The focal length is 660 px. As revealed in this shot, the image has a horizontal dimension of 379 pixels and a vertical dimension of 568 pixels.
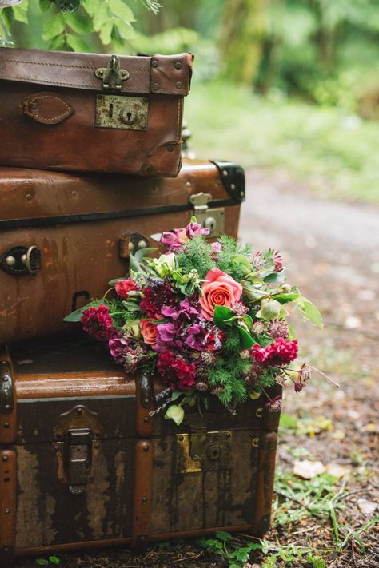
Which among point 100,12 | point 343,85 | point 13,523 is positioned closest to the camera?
point 13,523

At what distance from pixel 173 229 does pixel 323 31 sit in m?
14.1

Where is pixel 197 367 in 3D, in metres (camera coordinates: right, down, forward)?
(0.03, 0.26, 2.01)

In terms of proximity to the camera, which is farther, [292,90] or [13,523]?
[292,90]

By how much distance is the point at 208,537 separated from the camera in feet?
7.41

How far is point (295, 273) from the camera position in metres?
5.35

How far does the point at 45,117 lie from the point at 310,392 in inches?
81.5

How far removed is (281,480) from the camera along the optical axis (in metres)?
2.72

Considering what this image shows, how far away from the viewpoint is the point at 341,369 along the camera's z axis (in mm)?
3770

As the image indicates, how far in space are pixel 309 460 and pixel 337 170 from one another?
20.3 feet

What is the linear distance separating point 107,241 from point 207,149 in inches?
272

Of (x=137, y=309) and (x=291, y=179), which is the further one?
(x=291, y=179)

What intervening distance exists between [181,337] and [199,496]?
56cm

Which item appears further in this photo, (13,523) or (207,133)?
(207,133)

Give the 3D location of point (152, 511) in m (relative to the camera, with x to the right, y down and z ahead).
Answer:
(-0.12, 0.74, 2.14)

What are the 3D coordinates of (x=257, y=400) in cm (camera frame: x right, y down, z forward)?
(22, 38, 215)

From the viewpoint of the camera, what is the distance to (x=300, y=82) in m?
15.2

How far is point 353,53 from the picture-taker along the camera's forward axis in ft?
49.8

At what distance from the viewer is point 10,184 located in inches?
84.0

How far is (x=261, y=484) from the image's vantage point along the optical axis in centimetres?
222

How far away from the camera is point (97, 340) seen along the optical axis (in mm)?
2338

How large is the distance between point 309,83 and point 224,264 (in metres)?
13.7

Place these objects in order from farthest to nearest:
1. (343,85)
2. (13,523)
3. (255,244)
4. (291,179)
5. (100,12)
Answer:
(343,85)
(291,179)
(255,244)
(100,12)
(13,523)
